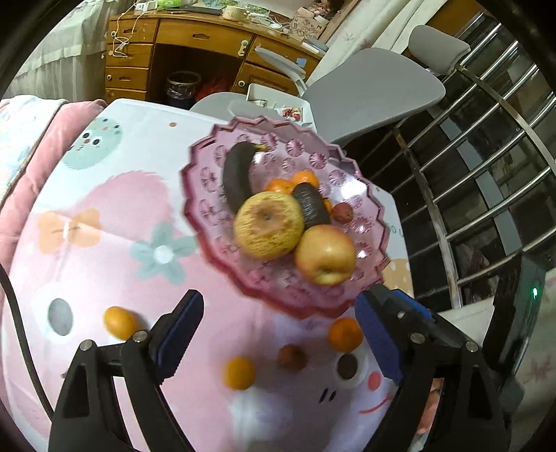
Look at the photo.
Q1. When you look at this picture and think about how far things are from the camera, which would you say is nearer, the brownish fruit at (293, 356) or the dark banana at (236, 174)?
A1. the brownish fruit

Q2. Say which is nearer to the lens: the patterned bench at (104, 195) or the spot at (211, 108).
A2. the patterned bench at (104, 195)

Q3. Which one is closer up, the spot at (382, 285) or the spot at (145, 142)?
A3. the spot at (382, 285)

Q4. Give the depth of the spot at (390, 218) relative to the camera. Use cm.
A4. about 42.1 centimeters

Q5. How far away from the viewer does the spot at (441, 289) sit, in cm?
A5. about 38.9 centimeters

